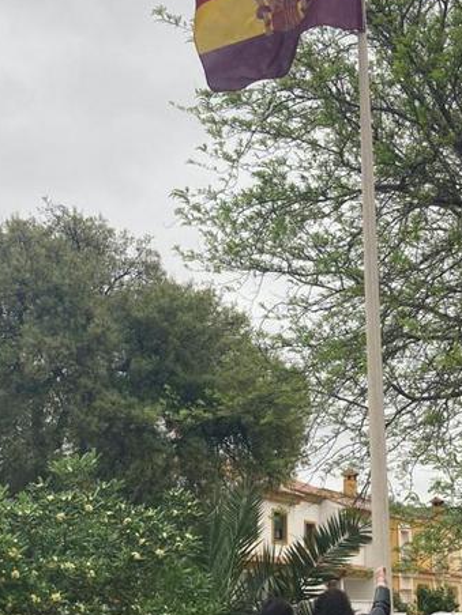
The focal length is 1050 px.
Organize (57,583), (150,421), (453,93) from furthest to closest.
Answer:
(150,421)
(453,93)
(57,583)

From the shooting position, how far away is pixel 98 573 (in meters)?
5.16

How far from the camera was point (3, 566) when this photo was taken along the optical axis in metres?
4.88

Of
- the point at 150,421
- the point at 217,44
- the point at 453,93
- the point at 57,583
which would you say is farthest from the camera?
the point at 150,421

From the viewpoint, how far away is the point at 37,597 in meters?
4.78

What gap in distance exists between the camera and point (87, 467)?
21.4ft

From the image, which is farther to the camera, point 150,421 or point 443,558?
point 150,421

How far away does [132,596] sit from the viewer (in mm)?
5394

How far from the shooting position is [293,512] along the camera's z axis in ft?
148

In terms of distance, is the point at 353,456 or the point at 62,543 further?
the point at 353,456

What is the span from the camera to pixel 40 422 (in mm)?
25559

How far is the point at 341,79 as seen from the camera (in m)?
14.4

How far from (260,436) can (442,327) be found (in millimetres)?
10723

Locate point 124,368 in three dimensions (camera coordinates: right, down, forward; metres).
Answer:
(-2.66, 1.54, 26.57)

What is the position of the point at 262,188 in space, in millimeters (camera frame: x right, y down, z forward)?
(444, -1651, 14687)

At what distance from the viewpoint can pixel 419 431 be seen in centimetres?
1421

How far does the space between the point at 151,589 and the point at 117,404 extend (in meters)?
19.2

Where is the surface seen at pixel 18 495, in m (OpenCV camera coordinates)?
(-1.14, 1.01, 5.67)

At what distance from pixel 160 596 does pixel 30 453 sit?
785 inches

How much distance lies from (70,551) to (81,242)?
78.4 feet

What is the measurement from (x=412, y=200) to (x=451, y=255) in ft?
3.11

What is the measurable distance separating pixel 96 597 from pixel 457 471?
7.82 metres

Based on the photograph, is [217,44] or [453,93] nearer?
[217,44]
